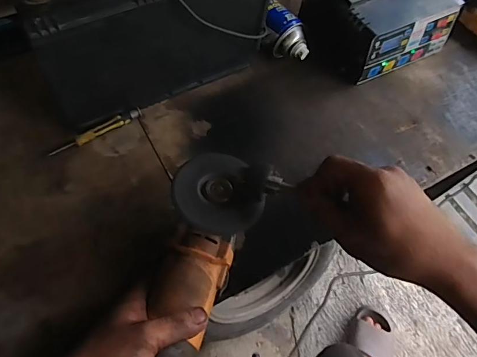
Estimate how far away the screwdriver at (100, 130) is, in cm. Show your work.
Edges: (48, 156), (140, 111)
Physical size parallel to the image plane ≈ 14.1 cm
Apparent size = √((140 - 48)² + (156 - 111)²) = 102 px
Focal length ≈ 390 px
Depth = focal length × physical size / apparent size = 390 × 14.1 / 102 = 53.9 cm
